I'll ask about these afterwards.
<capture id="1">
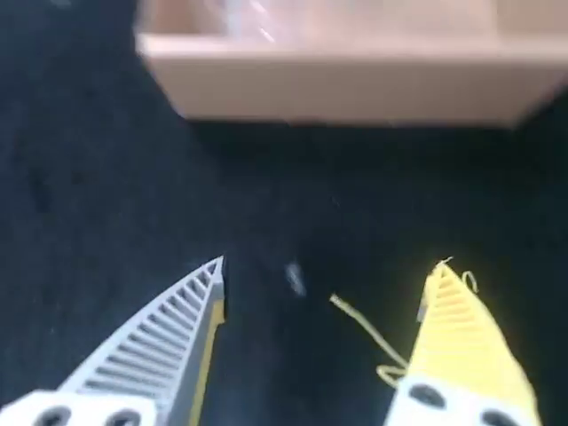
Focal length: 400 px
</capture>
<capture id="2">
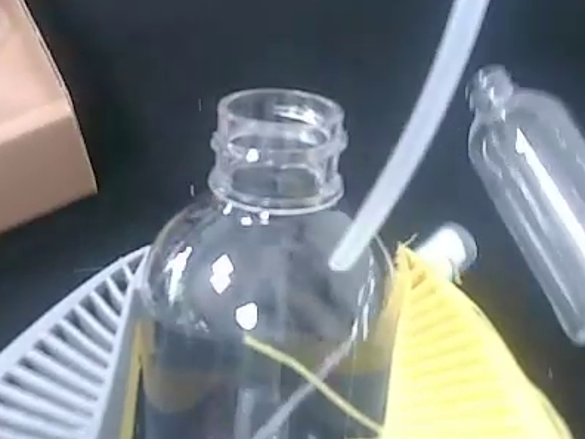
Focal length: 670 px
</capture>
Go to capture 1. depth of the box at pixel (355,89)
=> about 6.5 inches
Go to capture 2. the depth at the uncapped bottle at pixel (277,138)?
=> about 4.1 inches
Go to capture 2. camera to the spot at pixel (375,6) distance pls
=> about 14.7 inches
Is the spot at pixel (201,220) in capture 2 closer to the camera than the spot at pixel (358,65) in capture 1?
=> yes
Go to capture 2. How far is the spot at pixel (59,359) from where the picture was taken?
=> about 3.9 inches
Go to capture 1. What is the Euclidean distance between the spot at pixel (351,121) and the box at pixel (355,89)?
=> about 1.2 inches
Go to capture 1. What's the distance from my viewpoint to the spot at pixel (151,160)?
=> about 7.8 inches
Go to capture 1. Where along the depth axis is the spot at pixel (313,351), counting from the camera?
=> about 6.7 inches
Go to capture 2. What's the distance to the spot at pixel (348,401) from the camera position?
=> about 4.2 inches
